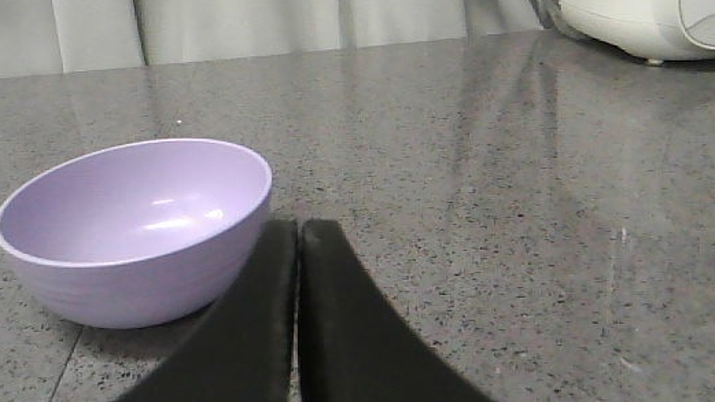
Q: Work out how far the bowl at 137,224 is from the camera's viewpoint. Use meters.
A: 0.39 m or so.
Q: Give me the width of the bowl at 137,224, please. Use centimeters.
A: That'd be about 11 cm.
